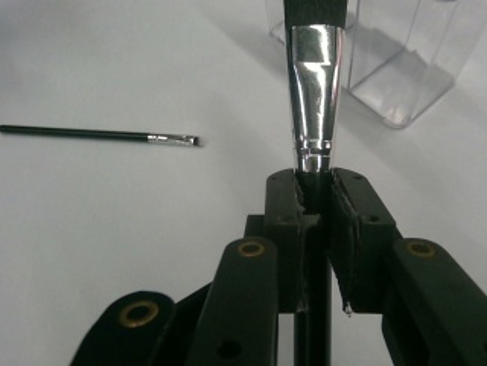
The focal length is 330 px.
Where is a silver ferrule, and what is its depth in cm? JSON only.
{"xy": [315, 41], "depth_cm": 8.9}
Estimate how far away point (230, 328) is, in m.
0.050
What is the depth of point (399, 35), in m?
0.150
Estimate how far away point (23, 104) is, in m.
0.239
